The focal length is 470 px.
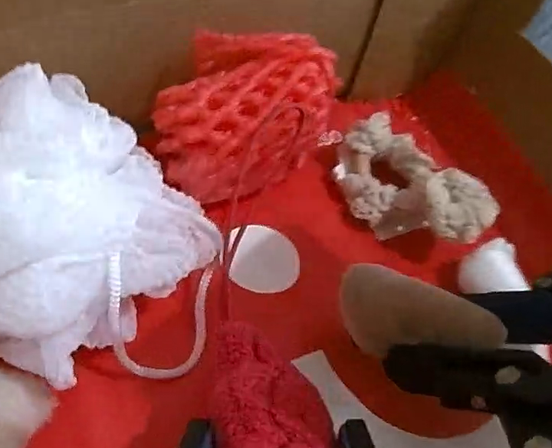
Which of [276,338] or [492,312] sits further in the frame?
[276,338]

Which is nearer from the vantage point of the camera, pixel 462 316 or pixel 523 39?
pixel 462 316

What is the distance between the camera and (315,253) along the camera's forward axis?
0.626ft

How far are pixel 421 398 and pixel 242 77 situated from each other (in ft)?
0.446

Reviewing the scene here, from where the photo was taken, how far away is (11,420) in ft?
0.384

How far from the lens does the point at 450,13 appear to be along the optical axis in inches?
8.65

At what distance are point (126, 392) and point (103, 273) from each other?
0.155ft

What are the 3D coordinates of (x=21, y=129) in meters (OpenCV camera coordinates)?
(-0.066, -0.027, 0.109)

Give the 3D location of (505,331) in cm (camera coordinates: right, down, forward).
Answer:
(7.3, 3.2, 13.3)

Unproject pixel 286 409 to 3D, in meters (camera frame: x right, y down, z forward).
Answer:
(0.003, 0.044, 0.106)

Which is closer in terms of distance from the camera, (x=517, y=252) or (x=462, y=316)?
(x=462, y=316)

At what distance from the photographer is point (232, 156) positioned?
6.69 inches

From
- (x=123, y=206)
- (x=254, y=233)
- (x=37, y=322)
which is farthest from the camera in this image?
(x=254, y=233)

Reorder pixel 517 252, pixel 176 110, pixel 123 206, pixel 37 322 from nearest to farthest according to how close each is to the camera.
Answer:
pixel 37 322 < pixel 123 206 < pixel 176 110 < pixel 517 252

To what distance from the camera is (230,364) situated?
0.391ft

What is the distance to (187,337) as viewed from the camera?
15.4 centimetres

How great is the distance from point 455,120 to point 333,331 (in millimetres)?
155

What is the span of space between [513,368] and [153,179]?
120mm

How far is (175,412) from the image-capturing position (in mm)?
139

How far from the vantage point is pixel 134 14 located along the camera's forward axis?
15.3 centimetres

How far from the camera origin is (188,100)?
0.161 m

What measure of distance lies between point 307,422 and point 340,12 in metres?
0.171

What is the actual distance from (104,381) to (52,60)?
115mm
